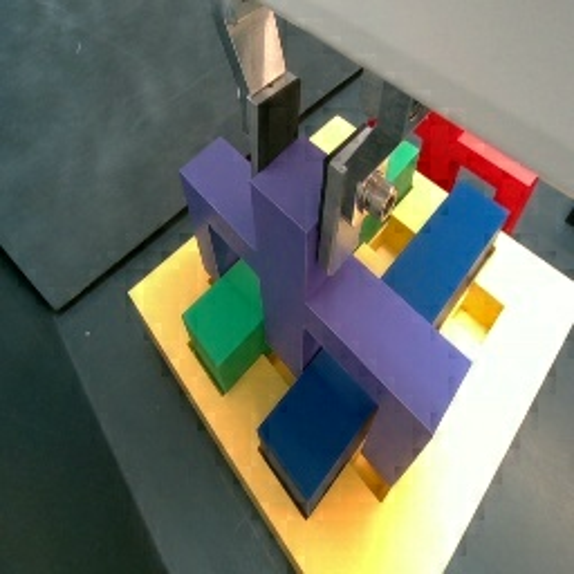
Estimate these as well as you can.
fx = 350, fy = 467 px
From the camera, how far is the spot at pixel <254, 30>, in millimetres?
Approx. 118 millimetres
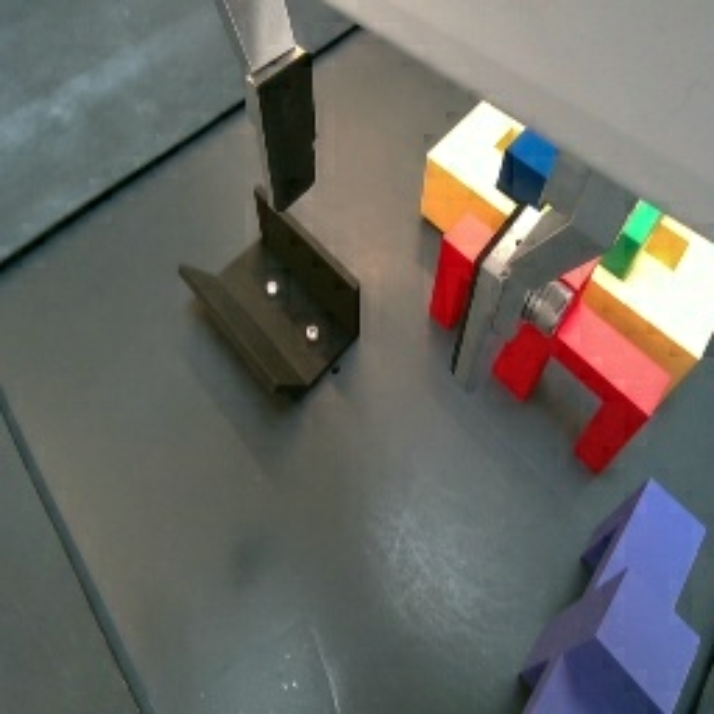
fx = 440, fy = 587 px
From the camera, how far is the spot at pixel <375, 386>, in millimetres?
Approx. 340 millimetres
